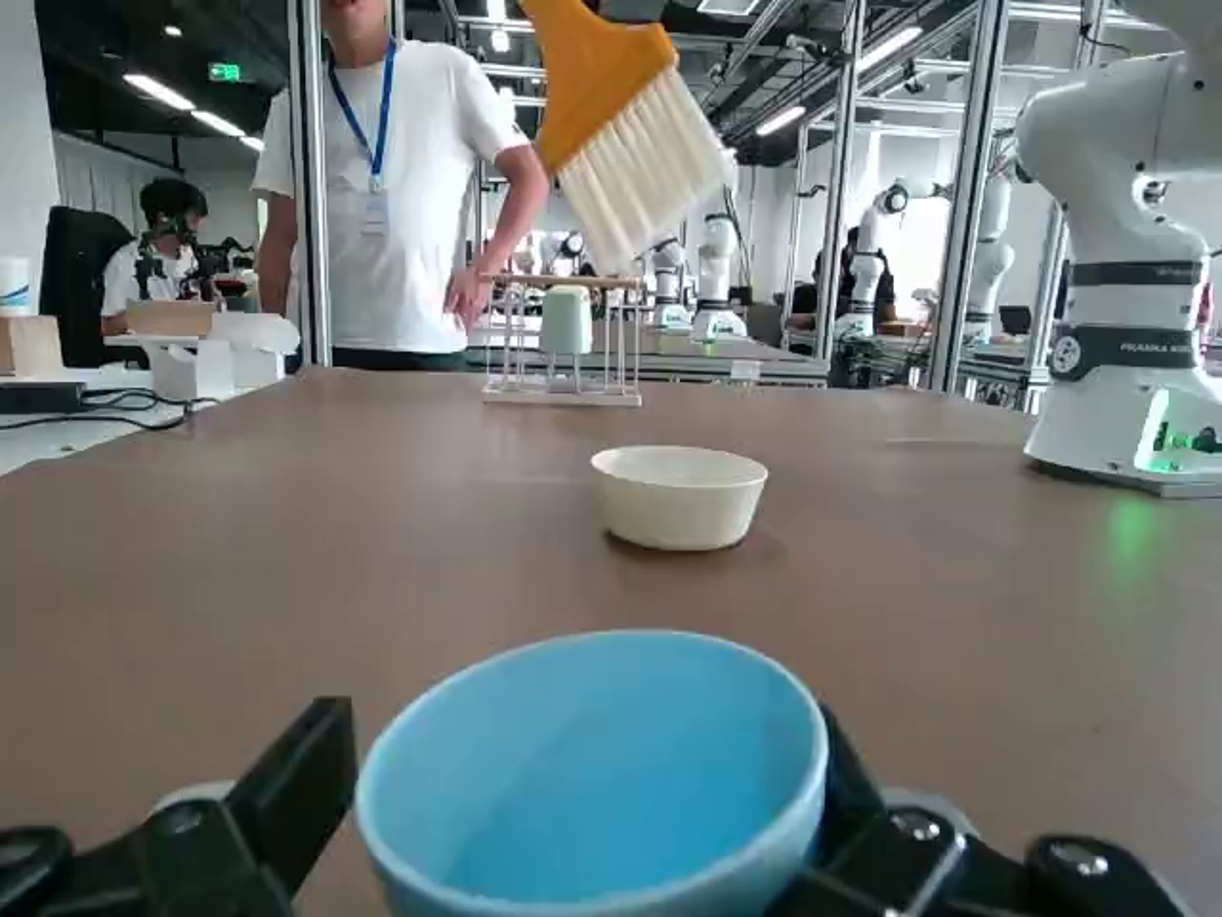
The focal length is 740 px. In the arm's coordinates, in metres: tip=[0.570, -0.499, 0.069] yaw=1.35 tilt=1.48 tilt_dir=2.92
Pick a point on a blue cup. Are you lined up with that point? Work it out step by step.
Blue cup: at (594, 784)
Where the gripper would land if lowered vertically: (575, 709)
Offset right in the image ~ 0.005 m
Offset up in the image ~ -0.007 m
Image right, in the arm's axes = (cos(yaw), sin(yaw)) = (cos(1.35), sin(1.35)) = (0.219, 0.976)
Image up, in the arm's axes = (-sin(yaw), cos(yaw)) = (-0.976, 0.219)
Move = offset right * image right + offset up * image up = 0.005 * (0.219, 0.976) + (-0.007) * (-0.976, 0.219) = (0.008, 0.003) m
New position = tip + move = (0.570, -0.499) + (0.008, 0.003) = (0.578, -0.496) m
Distance to move = sqrt(0.008**2 + 0.003**2) = 0.009 m
Lined up (within 0.02 m)? 0.009 < 0.02, so yes
